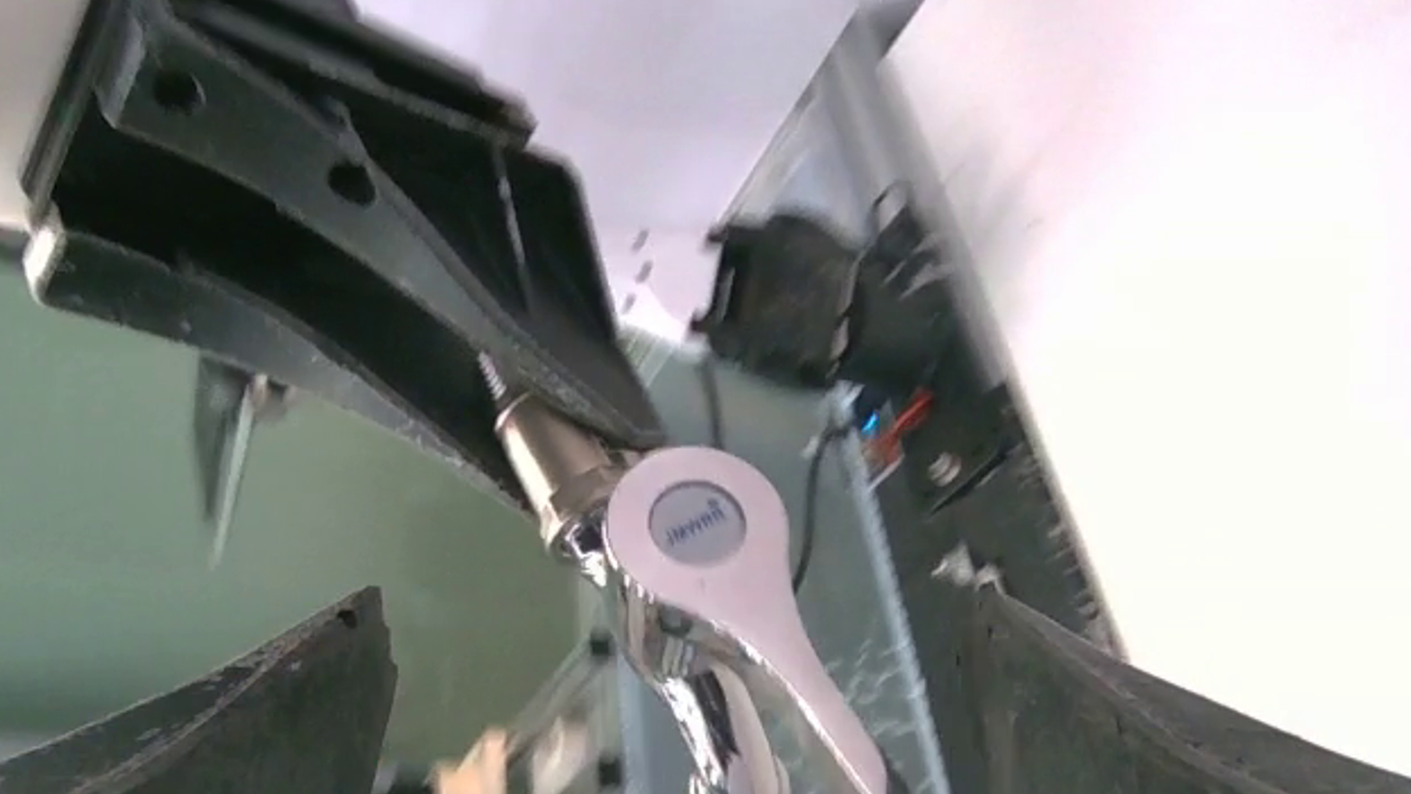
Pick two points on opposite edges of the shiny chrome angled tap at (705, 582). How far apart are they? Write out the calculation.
Actual span ≈ 3.5 cm
Edges: (618, 631), (786, 538)
Span in pixels = sqrt((786 - 618)^2 + (631 - 538)^2) = 192 px
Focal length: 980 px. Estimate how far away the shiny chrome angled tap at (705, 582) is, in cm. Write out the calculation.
Depth = focal length * actual span / span in pixels = 980 * 3.5 / 192 = 17.9 cm
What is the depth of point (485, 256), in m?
0.214
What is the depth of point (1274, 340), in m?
0.391
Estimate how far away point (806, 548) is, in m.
0.658
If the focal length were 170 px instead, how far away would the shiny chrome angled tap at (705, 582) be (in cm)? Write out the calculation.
Depth = focal length * actual span / span in pixels = 170 * 3.5 / 192 = 3.1 cm
